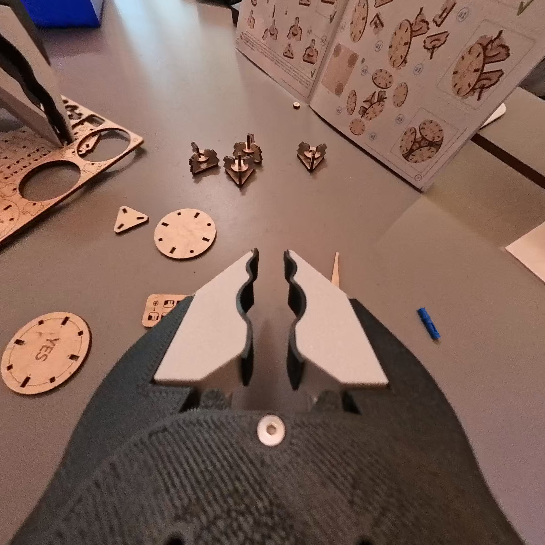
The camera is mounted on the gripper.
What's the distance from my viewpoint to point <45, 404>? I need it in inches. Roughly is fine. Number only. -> 6
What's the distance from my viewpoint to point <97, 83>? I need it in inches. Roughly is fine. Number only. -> 12
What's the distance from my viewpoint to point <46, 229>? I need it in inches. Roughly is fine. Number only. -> 8
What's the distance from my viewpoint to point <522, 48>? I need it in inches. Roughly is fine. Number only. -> 6
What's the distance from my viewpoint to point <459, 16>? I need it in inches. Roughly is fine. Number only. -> 7
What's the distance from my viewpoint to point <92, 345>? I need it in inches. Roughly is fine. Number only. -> 6
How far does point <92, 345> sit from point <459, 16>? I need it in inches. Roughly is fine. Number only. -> 14
